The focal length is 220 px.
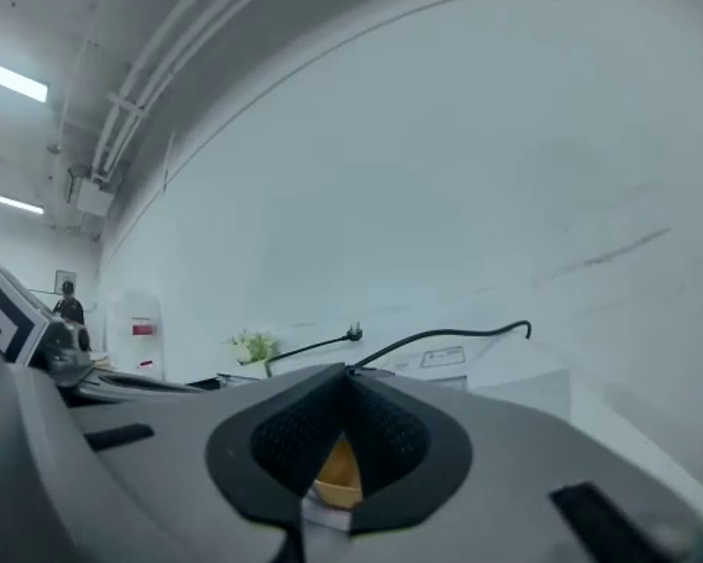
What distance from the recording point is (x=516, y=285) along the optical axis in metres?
0.443

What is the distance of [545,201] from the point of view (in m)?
0.417

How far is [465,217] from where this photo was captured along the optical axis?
0.505m

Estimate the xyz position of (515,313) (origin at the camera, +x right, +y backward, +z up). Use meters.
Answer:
(0.368, -0.438, -0.081)

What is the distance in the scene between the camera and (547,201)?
0.416m

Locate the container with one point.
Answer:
(336, 470)

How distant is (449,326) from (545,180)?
1.458 feet

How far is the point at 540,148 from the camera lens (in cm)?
41.8

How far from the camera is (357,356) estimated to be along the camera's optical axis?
591 millimetres

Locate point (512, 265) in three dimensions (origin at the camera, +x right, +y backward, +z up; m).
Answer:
(0.373, -0.450, 0.029)

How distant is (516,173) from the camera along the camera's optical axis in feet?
1.474

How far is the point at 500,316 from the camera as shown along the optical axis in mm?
453

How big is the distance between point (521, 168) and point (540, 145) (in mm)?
101
